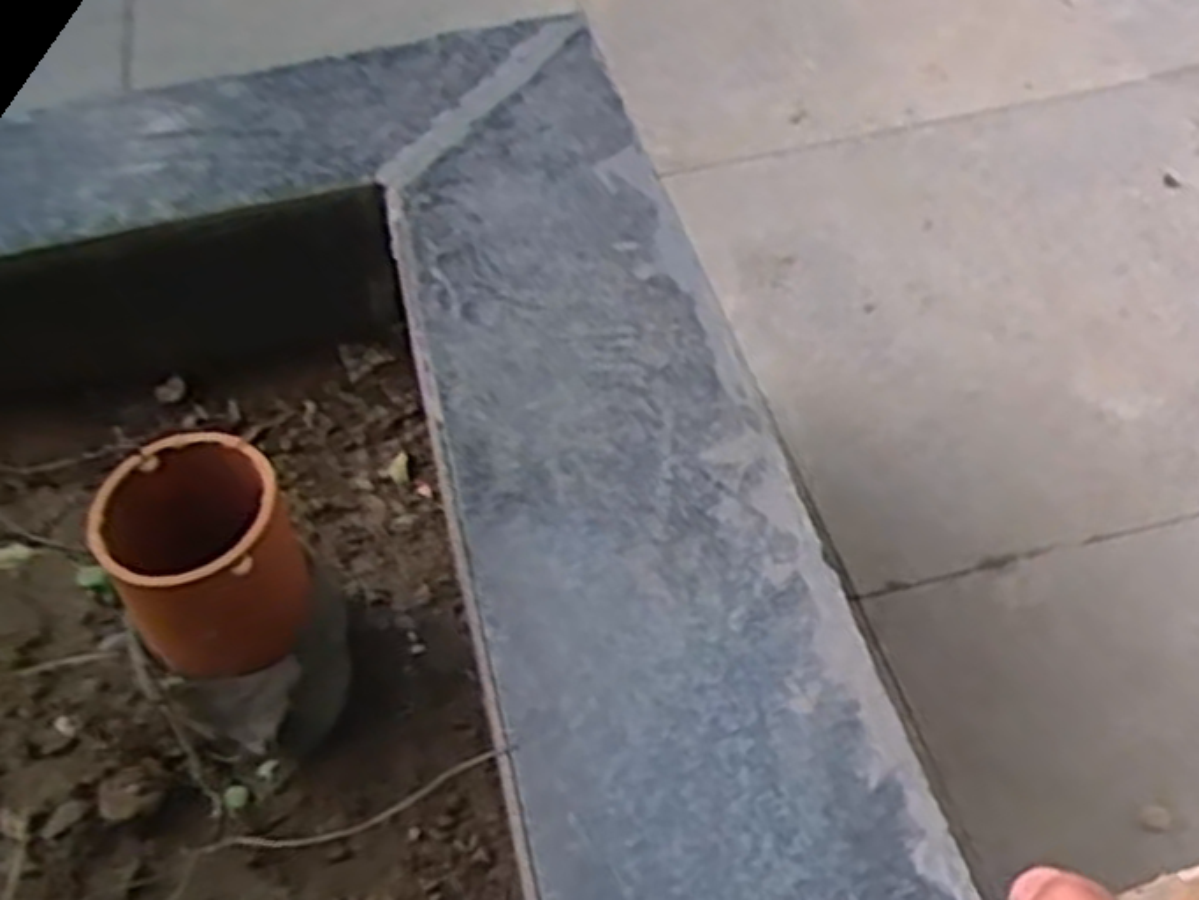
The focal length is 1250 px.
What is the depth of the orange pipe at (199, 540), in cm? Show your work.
Edge pixels: (161, 438), (248, 674)
True span ≈ 11.8 cm
Span in the image = √((248 − 161)² + (674 − 438)²) = 252 px
Depth = focal length × true span ÷ span in the image = 1250 × 11.8 ÷ 252 = 58.5 cm
